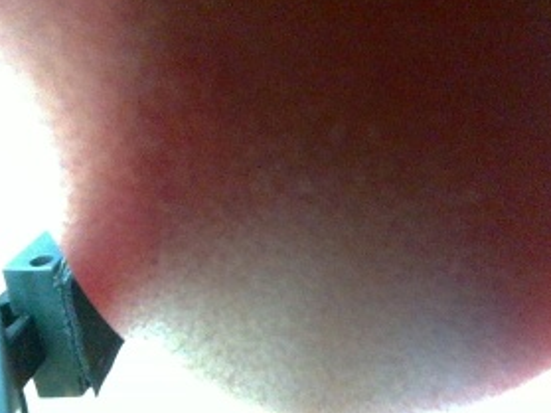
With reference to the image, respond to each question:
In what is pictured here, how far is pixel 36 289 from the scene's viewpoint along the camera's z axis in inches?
2.73

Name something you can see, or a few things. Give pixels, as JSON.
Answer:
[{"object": "cup", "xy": [384, 204]}]

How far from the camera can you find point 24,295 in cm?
7.0

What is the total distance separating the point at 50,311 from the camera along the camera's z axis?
71 millimetres

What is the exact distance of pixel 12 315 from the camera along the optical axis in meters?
0.072
